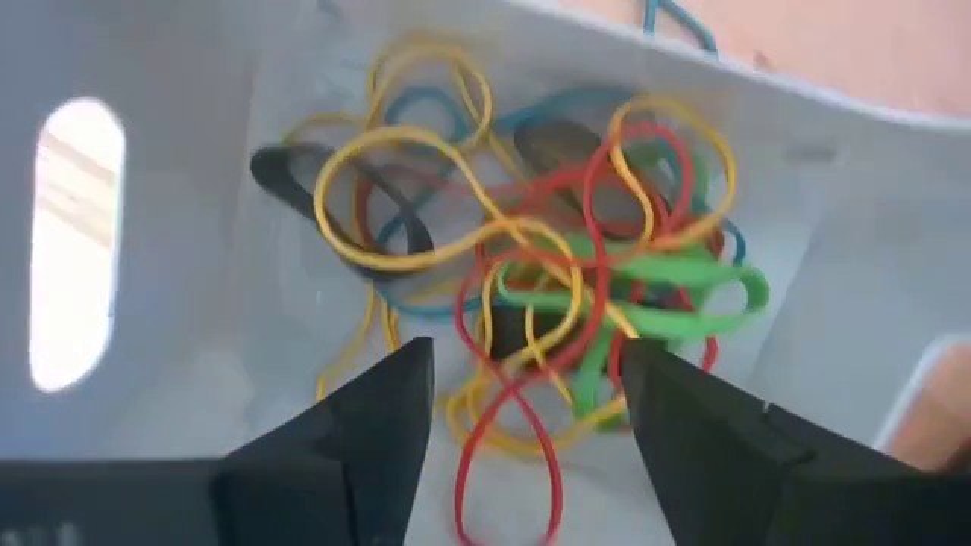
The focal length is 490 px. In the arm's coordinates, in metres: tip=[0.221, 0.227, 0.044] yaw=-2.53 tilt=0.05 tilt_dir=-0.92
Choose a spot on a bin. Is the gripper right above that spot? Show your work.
Bin: at (850, 305)
Going straight down, the gripper lands at: (522, 301)
Gap right in the image: about 0.093 m
Gap up in the image: about 0.000 m
Image right, in the arm's axes = (cos(yaw), sin(yaw)) = (cos(-2.53), sin(-2.53)) = (-0.819, -0.574)
Image up, in the arm's axes = (-sin(yaw), cos(yaw)) = (0.574, -0.819)
Move = gap right * image right + gap up * image up = 0.093 * (-0.819, -0.574) + 0.000 * (0.574, -0.819) = (-0.076, -0.053) m
Target = tip + move = (0.221, 0.227) + (-0.076, -0.053) = (0.145, 0.174) m
Length of the move = sqrt((-0.076)^2 + (-0.053)^2) = 0.093 m
Lined up (within 0.02 m)? 0.093 >= 0.02, so no
